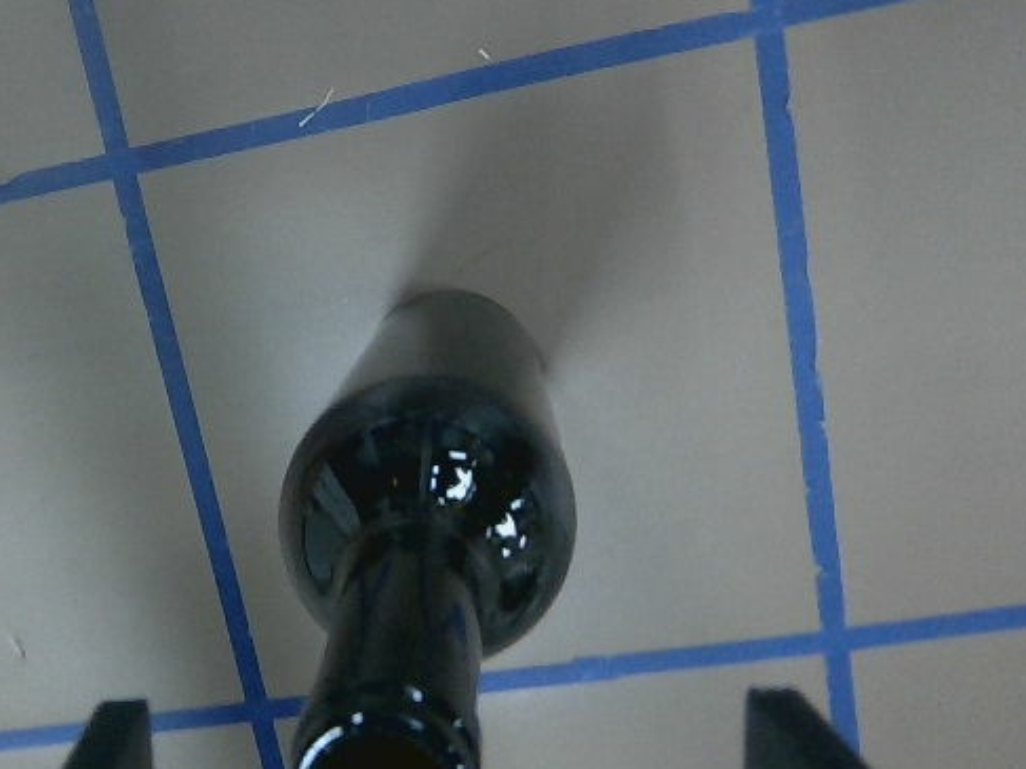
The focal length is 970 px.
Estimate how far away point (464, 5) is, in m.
0.347
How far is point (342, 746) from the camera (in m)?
0.144
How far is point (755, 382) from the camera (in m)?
0.365
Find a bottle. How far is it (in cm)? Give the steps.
Position in the image: (428, 502)
Edge pixels: (293, 576), (563, 576)
Span in pixels = 563 - 293 = 270 px
Real span ≈ 6.2 cm
Distance = focal length · real span / span in pixels = 970 · 6.2 / 270 = 22.3 cm
